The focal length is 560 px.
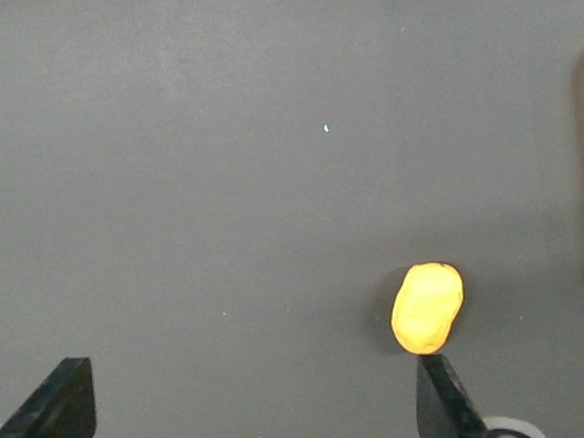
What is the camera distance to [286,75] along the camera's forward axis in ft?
1.797

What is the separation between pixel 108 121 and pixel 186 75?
0.094 metres

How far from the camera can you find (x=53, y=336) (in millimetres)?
613

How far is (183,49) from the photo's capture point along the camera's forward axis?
547 millimetres

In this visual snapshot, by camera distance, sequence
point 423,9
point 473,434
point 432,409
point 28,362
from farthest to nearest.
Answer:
point 28,362 → point 423,9 → point 432,409 → point 473,434

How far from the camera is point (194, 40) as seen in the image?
54.5 cm

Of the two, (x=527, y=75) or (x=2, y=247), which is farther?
(x=2, y=247)

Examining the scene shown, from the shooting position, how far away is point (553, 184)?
0.557 metres

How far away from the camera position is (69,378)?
0.460ft

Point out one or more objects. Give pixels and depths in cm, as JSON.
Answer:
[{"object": "potato", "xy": [426, 308], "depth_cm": 53.9}]

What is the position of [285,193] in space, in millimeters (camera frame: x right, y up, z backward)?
(-7, 27, -571)

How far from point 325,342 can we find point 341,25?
32.8cm

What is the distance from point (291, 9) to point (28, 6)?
0.871 feet

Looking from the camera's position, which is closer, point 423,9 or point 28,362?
point 423,9

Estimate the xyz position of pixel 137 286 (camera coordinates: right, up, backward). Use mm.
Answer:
(-164, -71, -597)

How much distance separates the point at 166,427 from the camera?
628 mm

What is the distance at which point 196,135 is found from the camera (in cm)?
56.3

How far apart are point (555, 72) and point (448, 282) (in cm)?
23.2
